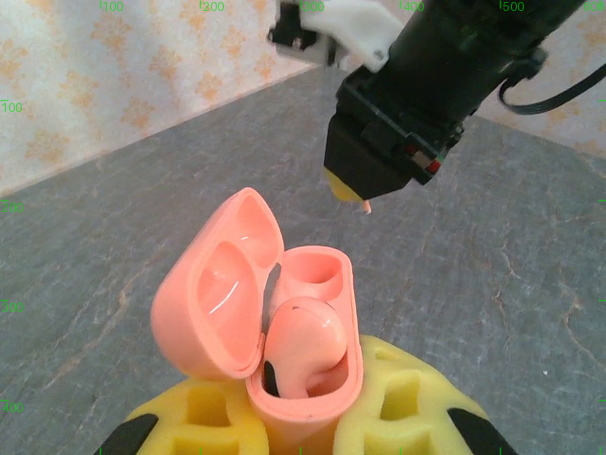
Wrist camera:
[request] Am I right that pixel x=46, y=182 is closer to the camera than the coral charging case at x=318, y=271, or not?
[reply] No
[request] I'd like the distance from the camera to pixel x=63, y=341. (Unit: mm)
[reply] 348 millimetres
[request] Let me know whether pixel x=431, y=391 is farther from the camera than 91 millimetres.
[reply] No
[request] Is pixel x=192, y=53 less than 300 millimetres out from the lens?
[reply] No
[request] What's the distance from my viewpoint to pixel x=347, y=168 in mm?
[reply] 233 millimetres
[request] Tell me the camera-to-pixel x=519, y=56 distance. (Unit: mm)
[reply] 163 millimetres
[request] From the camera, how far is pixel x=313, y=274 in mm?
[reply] 105 millimetres
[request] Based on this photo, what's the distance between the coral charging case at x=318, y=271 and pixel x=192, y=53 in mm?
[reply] 637 millimetres
